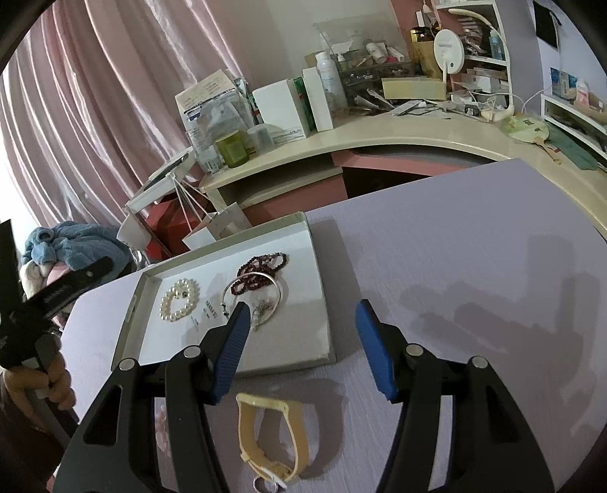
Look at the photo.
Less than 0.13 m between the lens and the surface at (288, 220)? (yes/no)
no
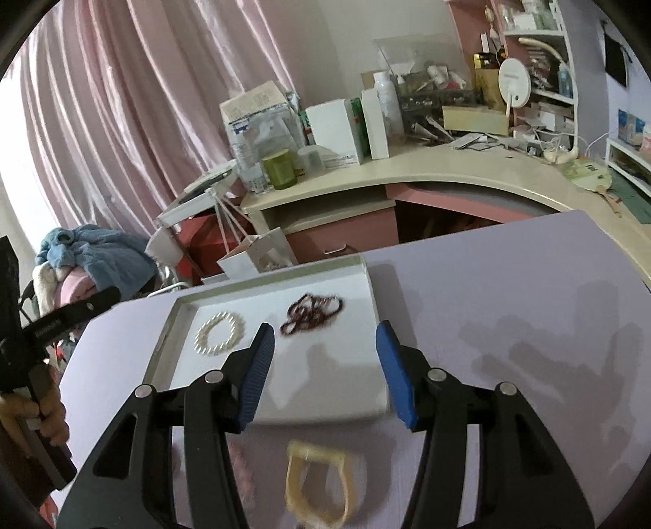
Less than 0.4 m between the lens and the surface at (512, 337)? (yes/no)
yes
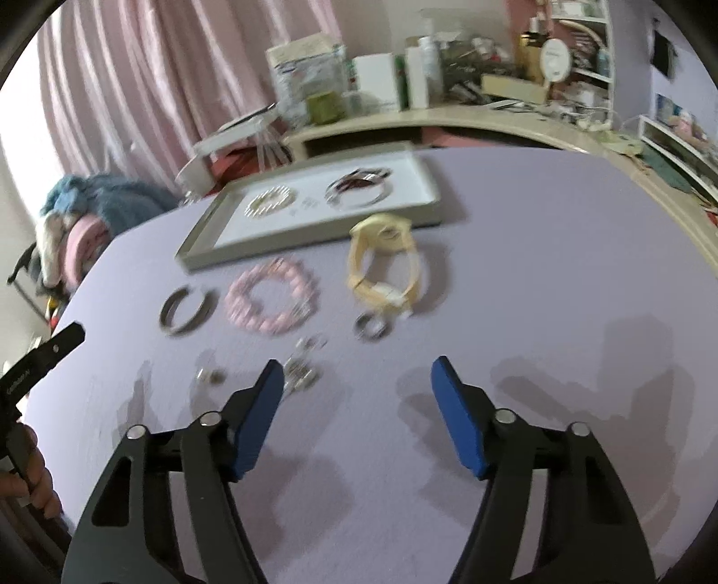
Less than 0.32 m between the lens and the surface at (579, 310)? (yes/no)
yes
